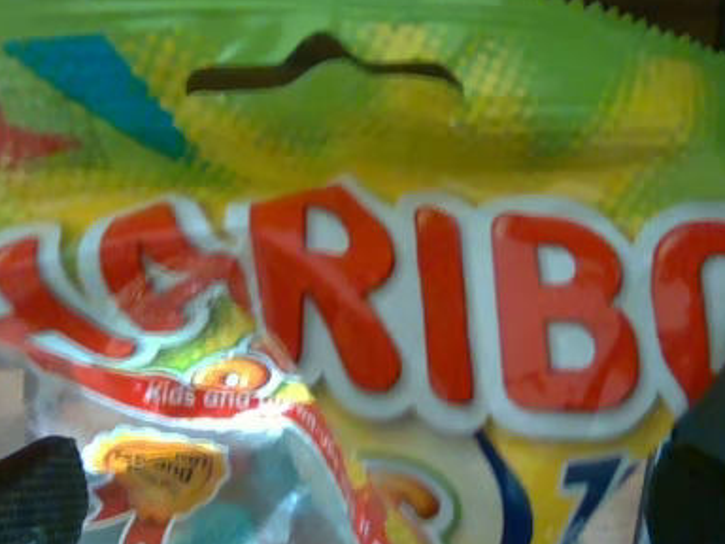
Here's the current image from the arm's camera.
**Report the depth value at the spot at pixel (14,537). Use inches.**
around 3.2 inches

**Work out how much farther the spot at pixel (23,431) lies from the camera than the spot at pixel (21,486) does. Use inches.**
around 1.7 inches

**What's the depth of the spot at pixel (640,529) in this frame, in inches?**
around 5.8 inches

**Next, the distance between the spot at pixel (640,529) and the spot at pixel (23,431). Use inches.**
around 5.5 inches

